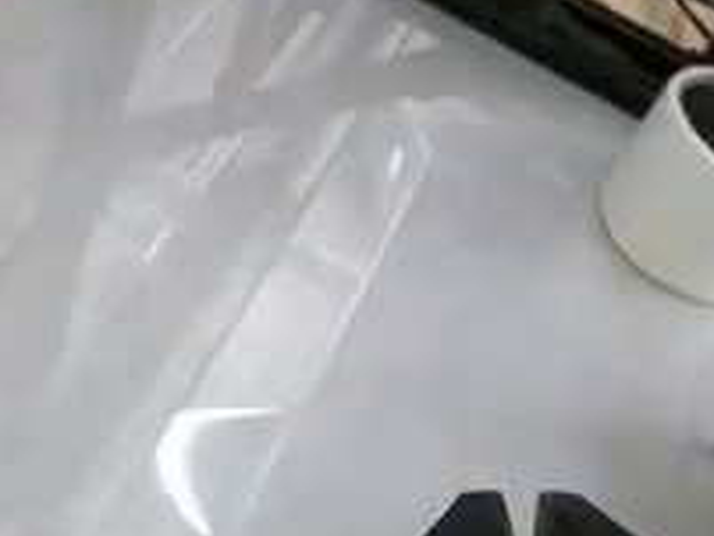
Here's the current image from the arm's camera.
Depth to the spot at pixel [5, 214], please.
~45.6 cm
Depth to the spot at pixel [374, 175], please.
~55.3 cm
Depth to the spot at pixel [161, 62], please.
~55.5 cm
Depth to the spot at pixel [577, 257], please.
~56.3 cm
